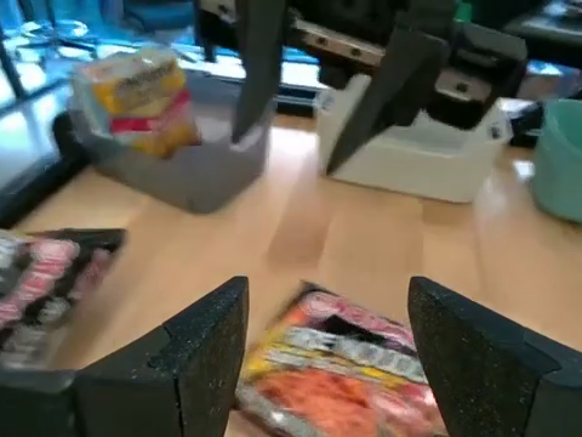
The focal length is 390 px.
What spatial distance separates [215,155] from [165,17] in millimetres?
2886

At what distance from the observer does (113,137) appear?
0.406m

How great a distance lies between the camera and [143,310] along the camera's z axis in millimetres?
309

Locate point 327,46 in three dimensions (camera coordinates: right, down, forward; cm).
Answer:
(2.1, -9.8, 22.5)

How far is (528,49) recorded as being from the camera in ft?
2.670

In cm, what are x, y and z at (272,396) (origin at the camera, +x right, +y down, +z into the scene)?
(-1.1, 10.7, 23.4)

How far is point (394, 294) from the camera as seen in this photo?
0.331m

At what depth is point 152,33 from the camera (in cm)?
292.2

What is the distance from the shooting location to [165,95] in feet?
1.459

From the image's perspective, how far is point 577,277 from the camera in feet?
1.150

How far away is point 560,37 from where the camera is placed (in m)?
0.769

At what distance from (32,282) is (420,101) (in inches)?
10.24

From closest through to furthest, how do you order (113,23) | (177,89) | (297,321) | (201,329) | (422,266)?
(201,329)
(297,321)
(422,266)
(177,89)
(113,23)

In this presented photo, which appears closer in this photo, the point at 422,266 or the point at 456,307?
the point at 456,307

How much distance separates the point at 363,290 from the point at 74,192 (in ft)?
1.065

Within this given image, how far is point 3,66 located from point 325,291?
308.9 cm

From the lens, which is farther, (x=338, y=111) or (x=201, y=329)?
(x=338, y=111)
